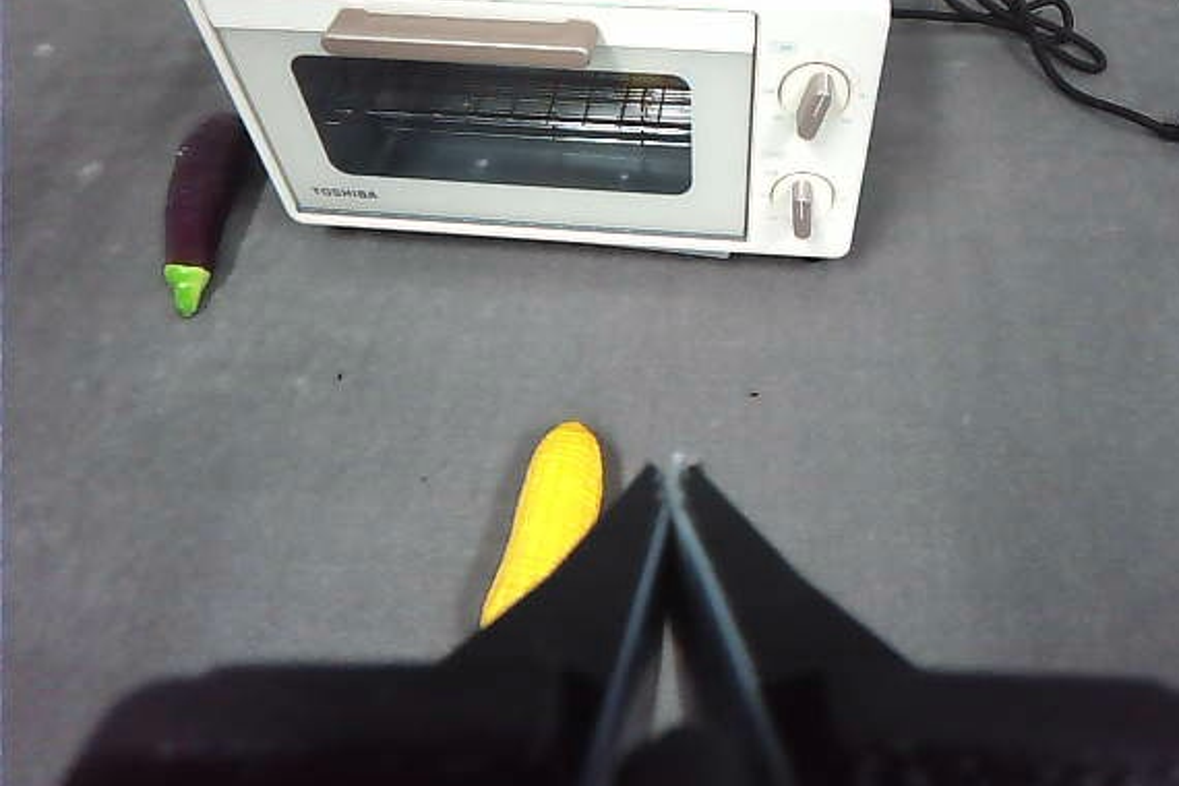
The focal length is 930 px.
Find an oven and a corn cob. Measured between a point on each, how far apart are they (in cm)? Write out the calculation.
Oven: pixel (559, 42), depth ≈ 45.4 cm
Corn cob: pixel (545, 518), depth ≈ 45.2 cm
Offset in the image plane ≈ 23.1 cm
Depth offset = 45.4 - 45.2 = 0.2 cm
Distance = √(offset in the image plane² + depth offset²) = √(23.1² + 0.2²) = 23.1 cm
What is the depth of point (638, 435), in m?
0.532
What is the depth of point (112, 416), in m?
0.540
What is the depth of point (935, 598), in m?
0.470
